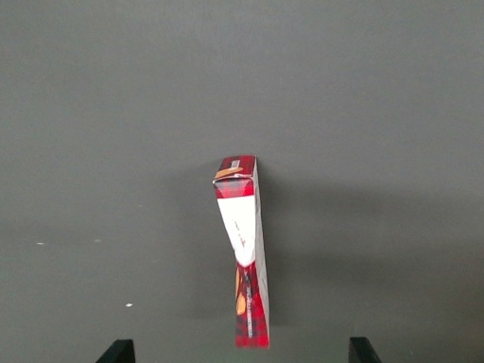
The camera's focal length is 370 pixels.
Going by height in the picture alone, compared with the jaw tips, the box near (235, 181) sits higher.
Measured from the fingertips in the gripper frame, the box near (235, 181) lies 0.017m to the left, 0.060m up and 0.216m forward.
